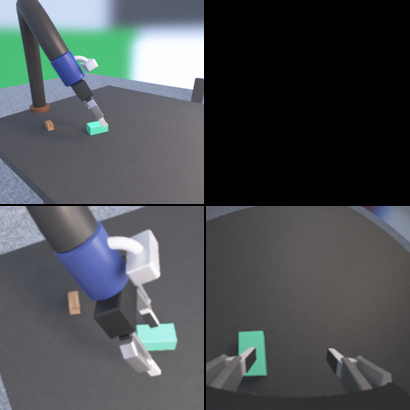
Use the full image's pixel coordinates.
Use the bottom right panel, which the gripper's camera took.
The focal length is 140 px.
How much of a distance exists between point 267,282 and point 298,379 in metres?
0.20

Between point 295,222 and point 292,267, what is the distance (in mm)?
236

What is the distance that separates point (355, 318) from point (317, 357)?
0.11 meters

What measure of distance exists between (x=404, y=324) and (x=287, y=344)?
0.30m

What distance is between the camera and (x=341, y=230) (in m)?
0.45

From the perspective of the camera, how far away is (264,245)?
0.33 m

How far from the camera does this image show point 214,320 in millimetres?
213

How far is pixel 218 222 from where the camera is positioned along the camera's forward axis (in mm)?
375

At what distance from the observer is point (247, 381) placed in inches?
7.10

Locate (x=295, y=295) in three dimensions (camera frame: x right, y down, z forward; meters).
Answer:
(-0.026, -0.024, 0.273)

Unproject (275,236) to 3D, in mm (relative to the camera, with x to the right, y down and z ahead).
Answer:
(-92, -210, 359)

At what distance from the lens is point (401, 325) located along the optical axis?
293 mm

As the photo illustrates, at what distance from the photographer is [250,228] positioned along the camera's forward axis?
1.207 feet

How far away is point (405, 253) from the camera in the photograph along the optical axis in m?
0.50

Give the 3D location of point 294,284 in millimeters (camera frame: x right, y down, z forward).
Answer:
(-28, -49, 285)

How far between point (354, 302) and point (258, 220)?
0.43 metres

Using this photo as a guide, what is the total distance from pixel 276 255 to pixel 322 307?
0.17 meters

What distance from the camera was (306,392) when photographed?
192 millimetres
